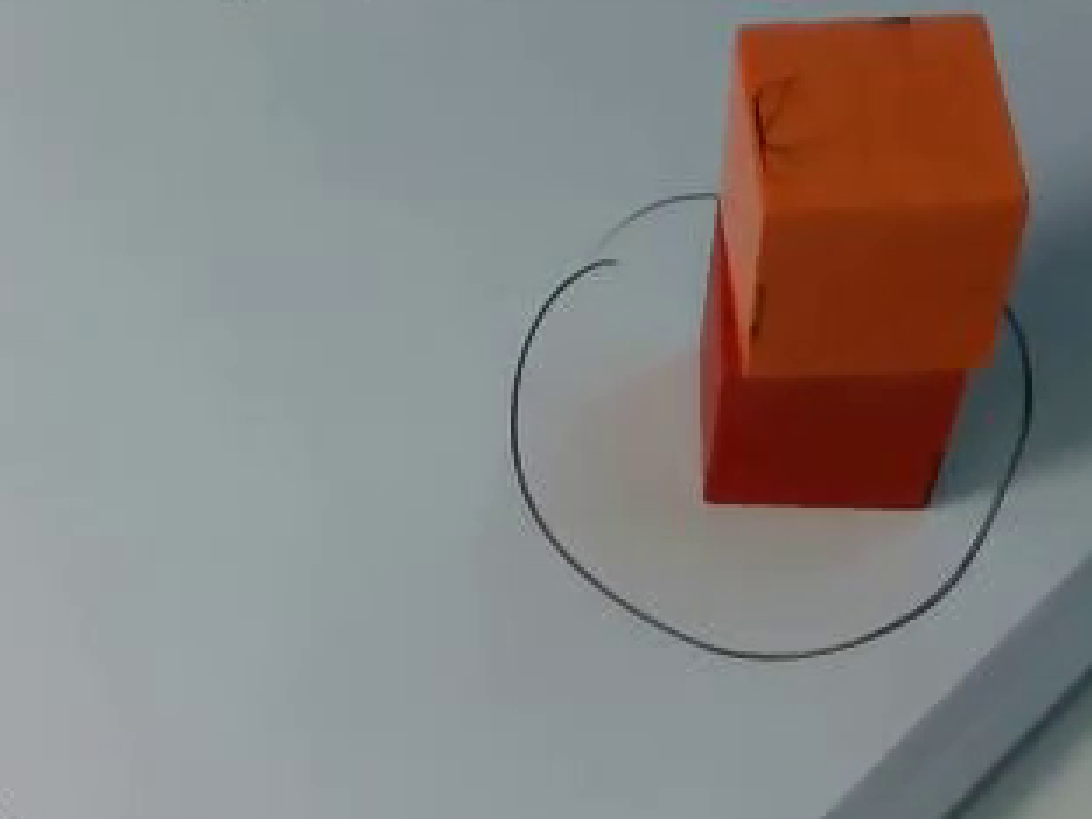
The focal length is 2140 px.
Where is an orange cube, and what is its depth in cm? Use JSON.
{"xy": [873, 180], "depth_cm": 40.4}
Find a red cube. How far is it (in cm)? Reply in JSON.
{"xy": [831, 432], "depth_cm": 45.9}
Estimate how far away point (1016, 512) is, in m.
0.479
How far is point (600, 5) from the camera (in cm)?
59.1
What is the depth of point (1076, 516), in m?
0.477
